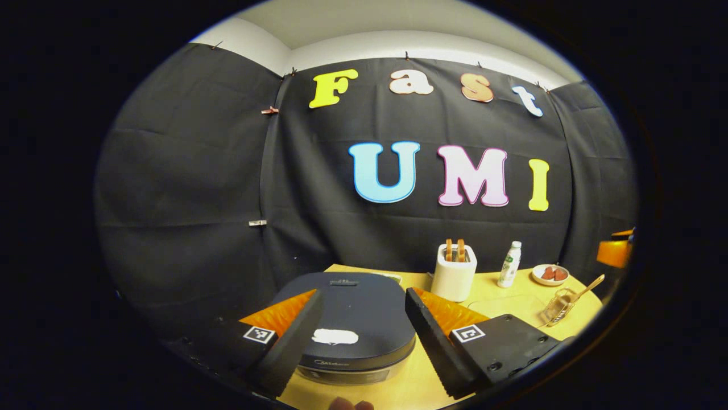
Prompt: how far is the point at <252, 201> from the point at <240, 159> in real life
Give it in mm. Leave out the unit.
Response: 253

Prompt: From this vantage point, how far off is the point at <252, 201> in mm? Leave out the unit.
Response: 820

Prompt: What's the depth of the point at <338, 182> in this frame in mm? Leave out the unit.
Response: 857

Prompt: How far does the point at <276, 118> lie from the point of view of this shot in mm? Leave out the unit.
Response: 875

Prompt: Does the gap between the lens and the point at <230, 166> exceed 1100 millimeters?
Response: No

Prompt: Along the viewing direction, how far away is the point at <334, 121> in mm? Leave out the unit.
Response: 829

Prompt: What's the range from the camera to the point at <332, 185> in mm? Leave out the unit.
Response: 860

